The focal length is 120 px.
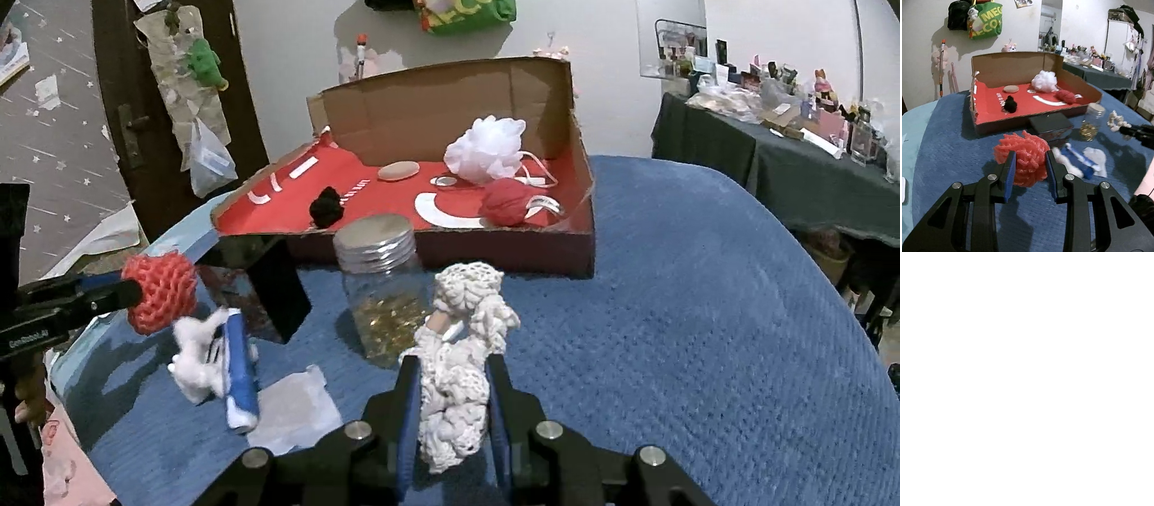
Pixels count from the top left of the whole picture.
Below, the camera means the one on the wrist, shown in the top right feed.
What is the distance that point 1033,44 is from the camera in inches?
44.74

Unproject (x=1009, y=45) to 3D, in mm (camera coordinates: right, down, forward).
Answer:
(-190, -825, 1020)

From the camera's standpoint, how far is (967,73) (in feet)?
3.51

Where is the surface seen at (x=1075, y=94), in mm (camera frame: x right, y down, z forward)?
(175, -116, 408)

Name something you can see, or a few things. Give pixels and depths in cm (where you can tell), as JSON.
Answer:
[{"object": "coral-red knitted mesh ball", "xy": [1025, 155]}, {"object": "open red-lined cardboard box", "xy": [1027, 108], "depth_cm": 32.7}]

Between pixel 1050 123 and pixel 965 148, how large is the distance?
168 mm

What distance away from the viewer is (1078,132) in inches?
10.53

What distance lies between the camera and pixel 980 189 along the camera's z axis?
0.06m

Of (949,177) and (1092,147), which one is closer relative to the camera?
(949,177)

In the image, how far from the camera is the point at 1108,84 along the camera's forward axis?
101.8cm

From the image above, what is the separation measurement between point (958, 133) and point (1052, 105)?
26.9 cm

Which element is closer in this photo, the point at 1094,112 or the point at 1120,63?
the point at 1094,112

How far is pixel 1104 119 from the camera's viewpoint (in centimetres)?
32.0

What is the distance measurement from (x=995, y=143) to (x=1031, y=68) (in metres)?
0.35

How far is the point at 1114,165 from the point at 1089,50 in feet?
6.25

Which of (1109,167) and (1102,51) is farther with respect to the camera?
(1102,51)

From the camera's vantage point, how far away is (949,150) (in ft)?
0.66

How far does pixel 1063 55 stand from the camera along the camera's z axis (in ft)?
3.31
